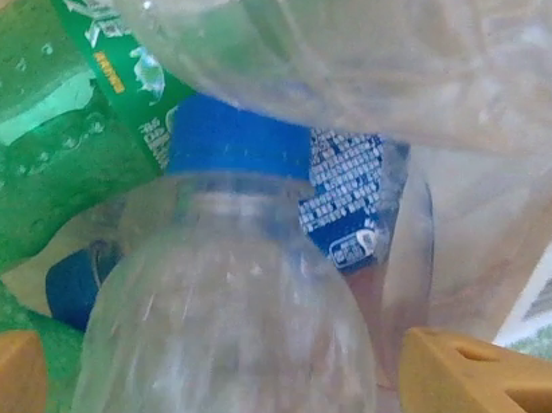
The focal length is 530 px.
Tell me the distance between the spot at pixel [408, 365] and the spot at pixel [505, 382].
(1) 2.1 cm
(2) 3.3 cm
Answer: (1) 2.1 cm
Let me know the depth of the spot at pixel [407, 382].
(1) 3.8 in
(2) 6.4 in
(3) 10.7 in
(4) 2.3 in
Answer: (1) 3.8 in
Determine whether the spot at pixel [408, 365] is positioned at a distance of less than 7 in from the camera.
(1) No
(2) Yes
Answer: (2) Yes
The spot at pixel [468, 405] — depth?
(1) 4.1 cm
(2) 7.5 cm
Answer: (2) 7.5 cm
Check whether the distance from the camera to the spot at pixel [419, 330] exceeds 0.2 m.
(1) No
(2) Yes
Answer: (1) No
